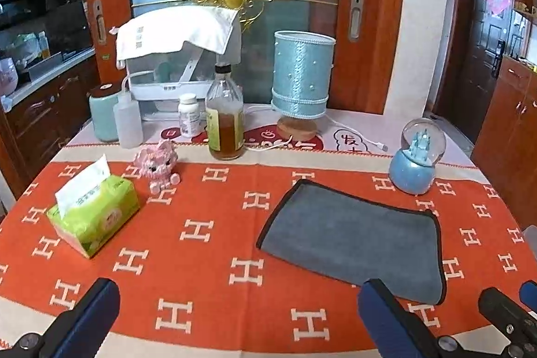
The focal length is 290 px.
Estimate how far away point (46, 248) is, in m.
0.415
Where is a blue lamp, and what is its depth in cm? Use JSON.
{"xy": [302, 81], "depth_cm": 56.1}
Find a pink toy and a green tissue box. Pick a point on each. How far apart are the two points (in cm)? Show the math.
Pink toy: pixel (159, 165), depth: about 50.0 cm
Green tissue box: pixel (94, 211), depth: about 39.5 cm
Offset in the image plane: about 11.0 cm
Depth offset = 50.0 - 39.5 = 10.5 cm
Distance = sqrt(offset in the image plane^2 + depth offset^2) = sqrt(11.0^2 + 10.5^2) = 15.2 cm
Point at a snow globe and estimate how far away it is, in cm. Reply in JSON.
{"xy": [417, 160], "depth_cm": 47.3}
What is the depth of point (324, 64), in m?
0.540
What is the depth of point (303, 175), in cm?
55.9
